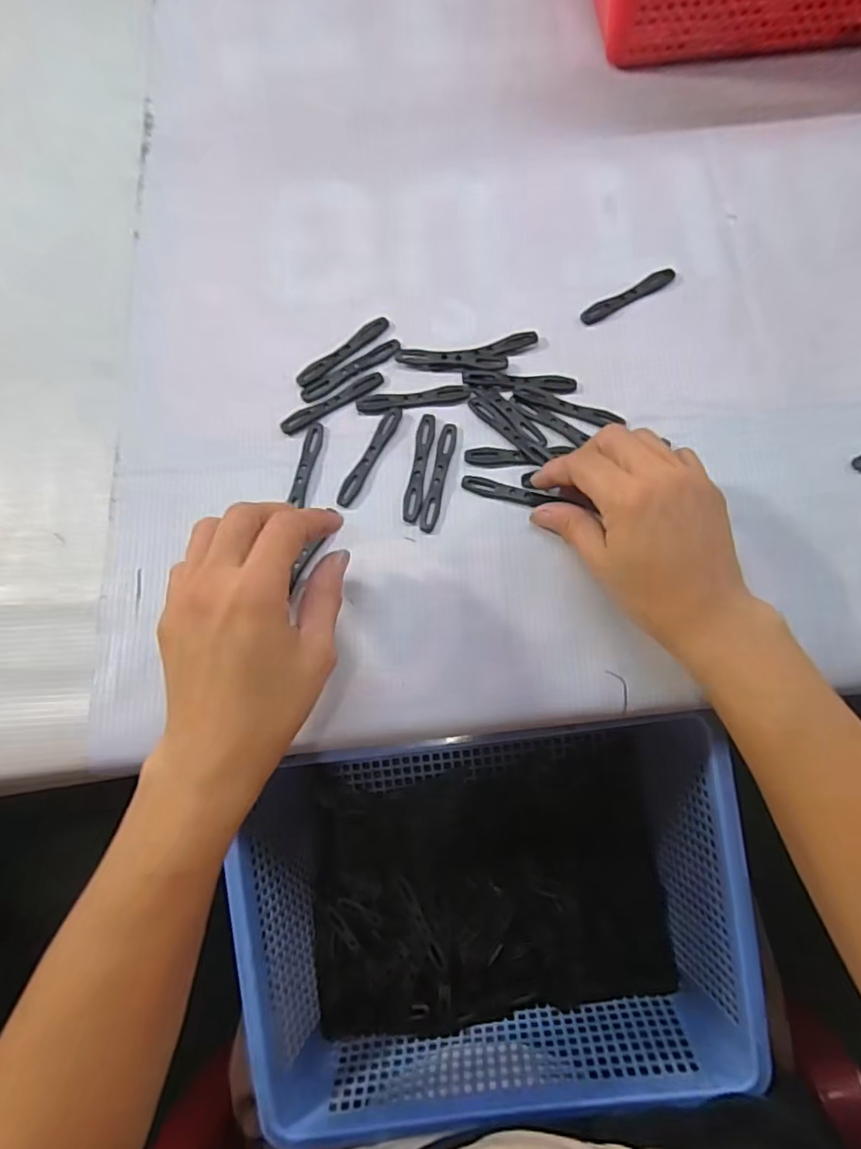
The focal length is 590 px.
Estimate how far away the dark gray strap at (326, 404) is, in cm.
35.9
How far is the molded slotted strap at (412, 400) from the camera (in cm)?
35.7
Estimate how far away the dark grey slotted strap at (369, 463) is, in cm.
34.9
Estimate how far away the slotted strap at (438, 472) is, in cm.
34.6
